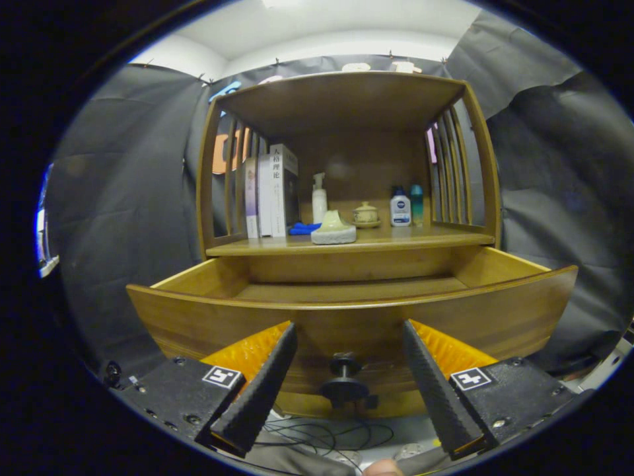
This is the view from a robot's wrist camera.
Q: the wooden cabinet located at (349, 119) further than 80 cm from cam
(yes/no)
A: No.
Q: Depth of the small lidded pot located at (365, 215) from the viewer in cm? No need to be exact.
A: ~57 cm.
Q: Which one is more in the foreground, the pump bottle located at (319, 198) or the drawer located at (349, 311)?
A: The drawer.
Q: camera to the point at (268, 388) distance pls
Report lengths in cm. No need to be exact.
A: ~8 cm.
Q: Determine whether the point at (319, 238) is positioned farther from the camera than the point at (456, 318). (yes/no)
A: Yes.
